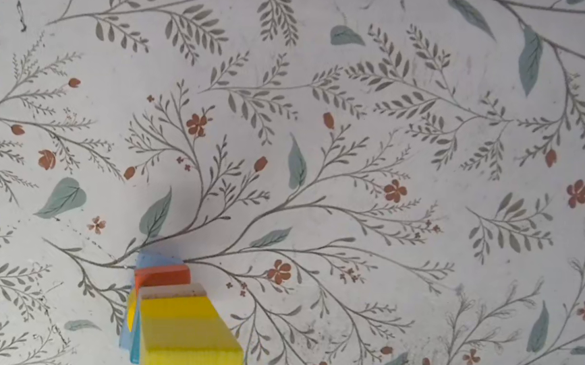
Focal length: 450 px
| farther from lens, the spot at (530, 96) or the spot at (206, 114) | The spot at (530, 96). |
| camera range to the spot at (480, 267) | 36.3 cm. |
| camera depth of the spot at (540, 234) | 37.7 cm. |
| distance from camera to the spot at (386, 350) | 34.1 cm. |
| the spot at (293, 338) distance from lens | 31.7 cm. |
| distance between the spot at (293, 338) and the spot at (206, 114) | 15.4 cm. |
